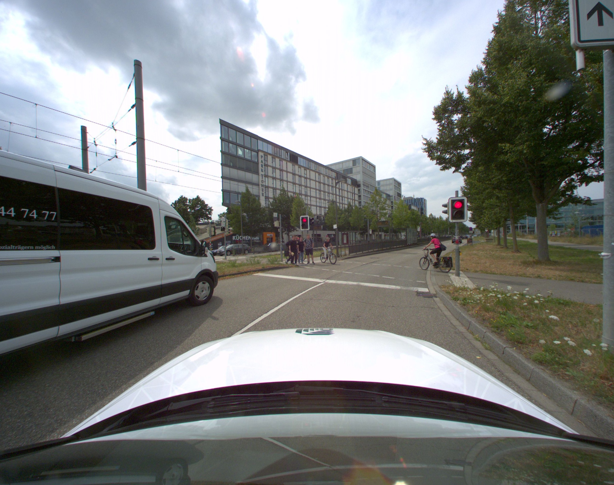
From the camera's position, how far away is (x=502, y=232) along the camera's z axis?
35976mm

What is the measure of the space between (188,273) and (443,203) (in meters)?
9.70

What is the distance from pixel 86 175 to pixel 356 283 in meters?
7.00

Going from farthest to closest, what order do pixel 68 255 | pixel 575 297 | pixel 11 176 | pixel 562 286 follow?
pixel 562 286 > pixel 575 297 > pixel 68 255 > pixel 11 176

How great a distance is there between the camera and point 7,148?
7.56ft

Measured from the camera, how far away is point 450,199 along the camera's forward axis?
9.22 metres

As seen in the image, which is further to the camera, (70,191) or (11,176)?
(70,191)

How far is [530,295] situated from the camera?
5454 millimetres

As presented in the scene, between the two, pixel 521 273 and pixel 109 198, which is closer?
pixel 109 198

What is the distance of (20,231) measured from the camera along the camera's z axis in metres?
2.40

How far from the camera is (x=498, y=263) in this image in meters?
12.7

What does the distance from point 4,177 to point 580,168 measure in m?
17.4

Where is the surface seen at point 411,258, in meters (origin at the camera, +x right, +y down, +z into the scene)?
(7.75, 1.33, 17.72)

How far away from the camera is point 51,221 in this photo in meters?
2.60

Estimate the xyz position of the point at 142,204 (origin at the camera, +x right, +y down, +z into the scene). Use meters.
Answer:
(-2.83, -0.61, 3.86)

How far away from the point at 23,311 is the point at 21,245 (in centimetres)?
68

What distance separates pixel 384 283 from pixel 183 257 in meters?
6.14

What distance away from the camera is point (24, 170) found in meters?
2.42

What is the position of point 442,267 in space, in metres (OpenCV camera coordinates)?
(5.88, 1.19, 10.34)

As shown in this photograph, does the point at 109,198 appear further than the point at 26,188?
Yes

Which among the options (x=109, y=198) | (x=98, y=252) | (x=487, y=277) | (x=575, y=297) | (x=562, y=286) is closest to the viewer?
(x=98, y=252)

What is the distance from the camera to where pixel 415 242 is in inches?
1590

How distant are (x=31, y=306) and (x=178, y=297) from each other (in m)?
2.36
